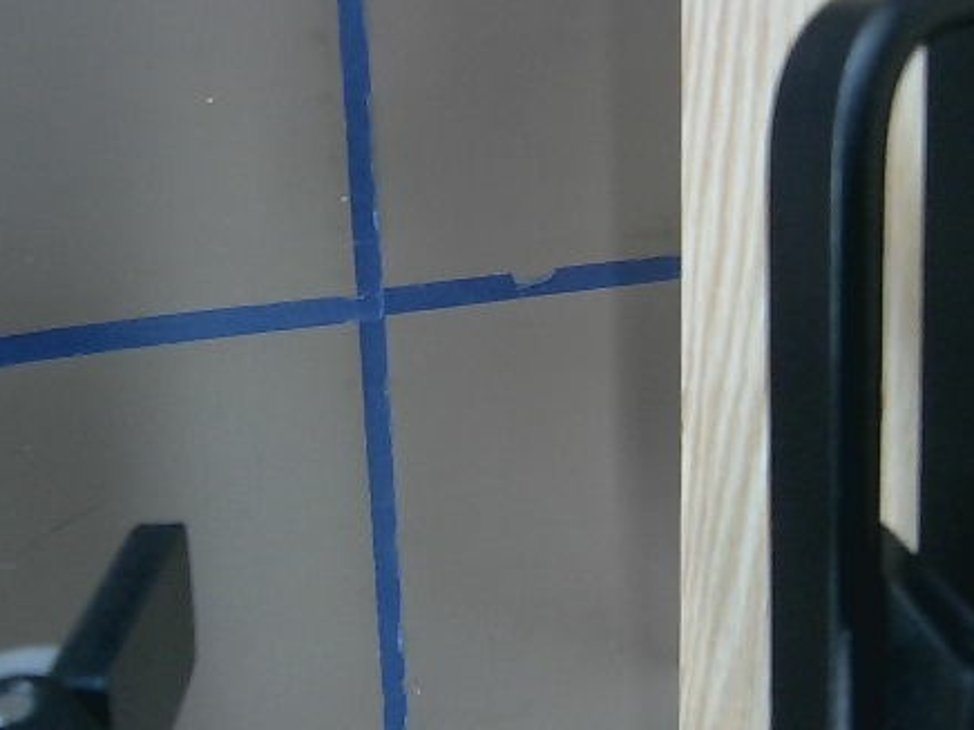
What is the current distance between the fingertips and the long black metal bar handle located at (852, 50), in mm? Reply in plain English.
Right now, the long black metal bar handle located at (852, 50) is 87 mm from the gripper tips.
